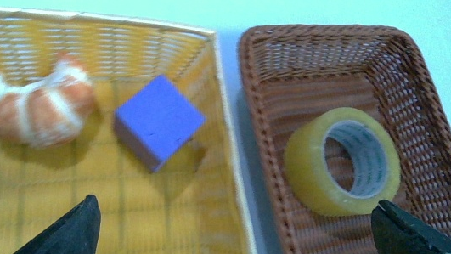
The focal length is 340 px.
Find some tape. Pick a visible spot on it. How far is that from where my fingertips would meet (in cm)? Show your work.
Where the fingertips would meet: pixel (231, 210), depth ≈ 10.2 cm
Tape: pixel (312, 186), depth ≈ 32.7 cm
Forward = object depth − fingertip depth = 32.7 − 10.2 = 22.5 cm
Right of the fingertips ≈ 9.9 cm
Down from the fingertips ≈ 2.5 cm
Total distance = √(forward² + right² + down²) = √(22.5² + 9.9² + 2.5²) = 24.7 cm
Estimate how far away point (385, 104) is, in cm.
44.0
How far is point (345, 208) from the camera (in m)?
0.318
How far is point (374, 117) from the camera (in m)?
0.435
